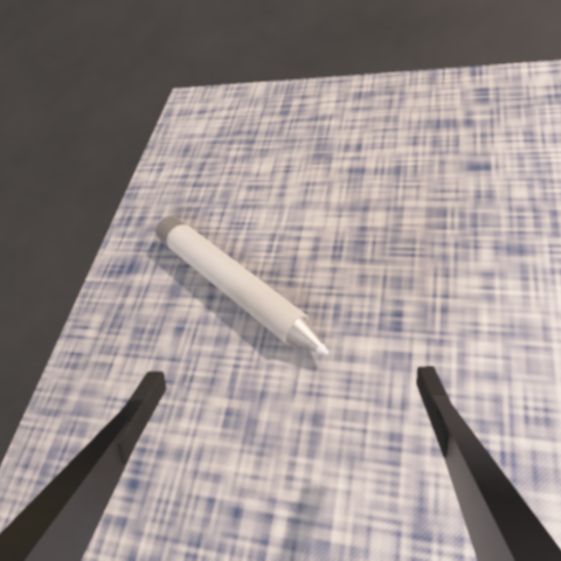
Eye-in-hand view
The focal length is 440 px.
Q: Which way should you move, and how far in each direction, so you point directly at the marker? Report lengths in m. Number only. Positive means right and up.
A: [-0.030, 0.001]
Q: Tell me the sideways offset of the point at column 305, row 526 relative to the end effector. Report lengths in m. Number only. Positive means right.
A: 0.004
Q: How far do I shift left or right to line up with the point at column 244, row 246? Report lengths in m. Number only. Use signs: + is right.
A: -0.033
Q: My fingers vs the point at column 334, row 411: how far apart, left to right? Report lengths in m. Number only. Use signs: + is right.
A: 0.017
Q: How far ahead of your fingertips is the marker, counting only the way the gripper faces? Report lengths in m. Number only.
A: 0.084
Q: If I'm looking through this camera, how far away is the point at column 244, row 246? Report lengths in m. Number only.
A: 0.260
